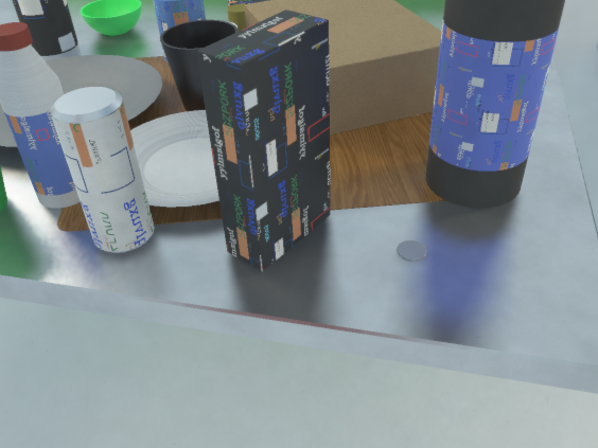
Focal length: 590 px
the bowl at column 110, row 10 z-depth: 93.7 cm.
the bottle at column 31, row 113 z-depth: 49.8 cm.
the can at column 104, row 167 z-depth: 44.9 cm.
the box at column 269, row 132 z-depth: 41.9 cm.
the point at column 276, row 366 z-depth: 119.4 cm.
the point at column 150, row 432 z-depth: 109.0 cm.
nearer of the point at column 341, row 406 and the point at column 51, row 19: The point at column 51, row 19.
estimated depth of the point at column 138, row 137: 63.1 cm.
